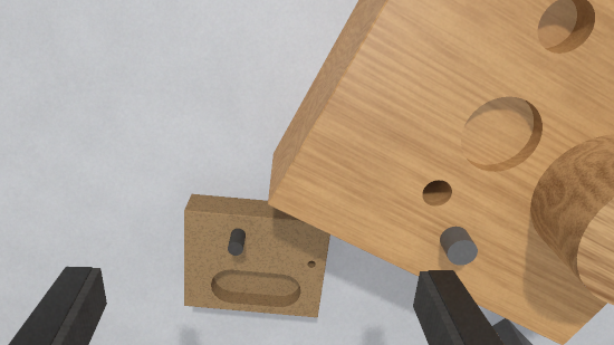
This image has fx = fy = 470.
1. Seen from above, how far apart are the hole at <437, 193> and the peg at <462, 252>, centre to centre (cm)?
2.1
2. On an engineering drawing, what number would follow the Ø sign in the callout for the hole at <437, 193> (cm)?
1.1
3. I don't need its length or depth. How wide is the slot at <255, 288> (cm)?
2.1
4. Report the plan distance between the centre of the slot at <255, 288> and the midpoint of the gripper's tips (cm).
7.1
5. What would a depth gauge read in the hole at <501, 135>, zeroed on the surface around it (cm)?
0.7
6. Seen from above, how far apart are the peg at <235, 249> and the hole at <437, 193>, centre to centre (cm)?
9.0
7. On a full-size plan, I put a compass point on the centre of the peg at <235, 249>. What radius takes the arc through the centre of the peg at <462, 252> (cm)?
9.1
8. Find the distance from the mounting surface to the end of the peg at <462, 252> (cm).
1.0
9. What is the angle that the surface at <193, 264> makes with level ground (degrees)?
0
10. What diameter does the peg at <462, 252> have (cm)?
1.1
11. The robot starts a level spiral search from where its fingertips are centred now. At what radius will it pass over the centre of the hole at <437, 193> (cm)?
6.2
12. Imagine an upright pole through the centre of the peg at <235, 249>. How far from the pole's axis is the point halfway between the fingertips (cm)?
4.2
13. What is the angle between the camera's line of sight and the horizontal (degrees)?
67
